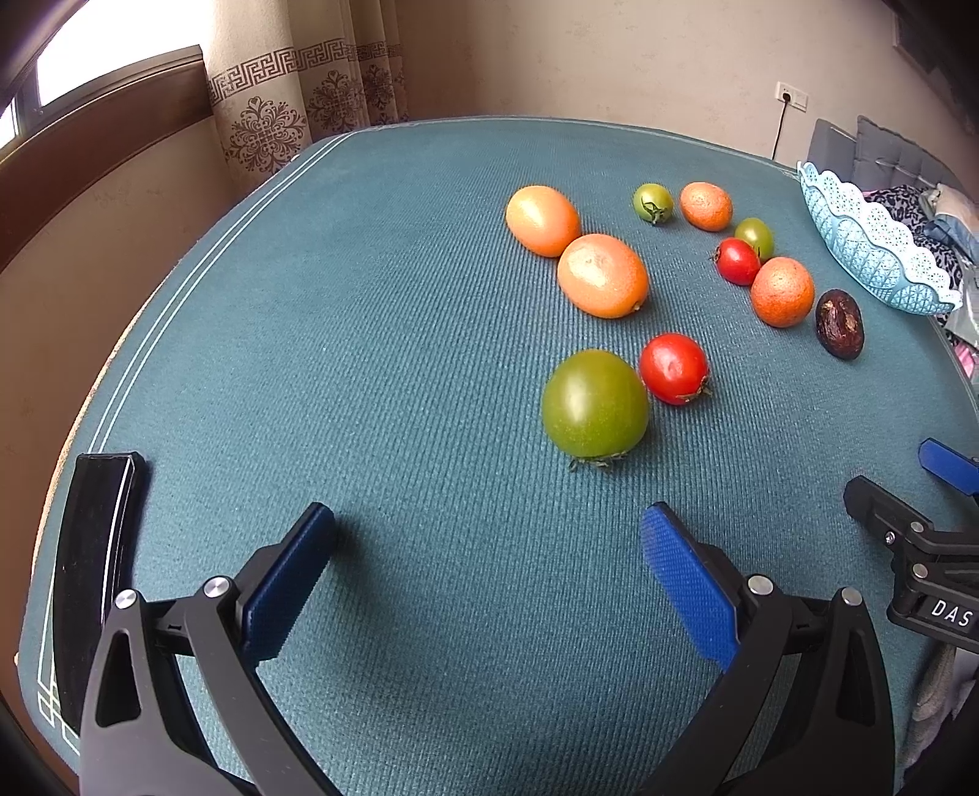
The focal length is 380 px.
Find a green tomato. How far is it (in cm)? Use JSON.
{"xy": [596, 401], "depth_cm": 10.8}
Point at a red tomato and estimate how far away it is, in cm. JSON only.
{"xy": [674, 368], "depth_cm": 12.6}
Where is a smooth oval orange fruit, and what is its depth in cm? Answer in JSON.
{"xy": [603, 277], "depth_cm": 14.7}
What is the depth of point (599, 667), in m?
0.088
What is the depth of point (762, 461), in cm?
12.1
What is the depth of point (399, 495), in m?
0.122
